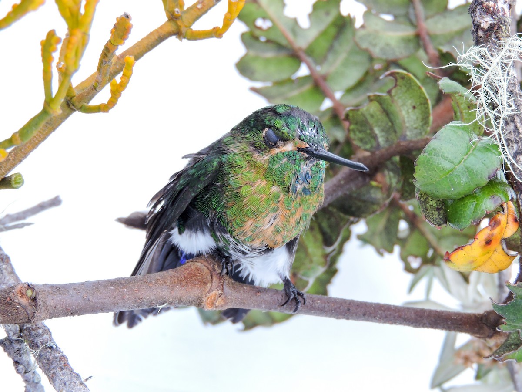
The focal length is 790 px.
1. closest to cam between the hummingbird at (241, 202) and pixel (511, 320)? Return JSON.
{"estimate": "pixel (511, 320)"}
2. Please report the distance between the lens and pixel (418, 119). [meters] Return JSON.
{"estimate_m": 0.193}
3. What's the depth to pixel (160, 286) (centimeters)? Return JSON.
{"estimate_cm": 15.7}
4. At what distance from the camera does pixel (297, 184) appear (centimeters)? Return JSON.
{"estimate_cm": 17.9}
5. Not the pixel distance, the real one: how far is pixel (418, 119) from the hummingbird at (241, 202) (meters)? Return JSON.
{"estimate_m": 0.050}
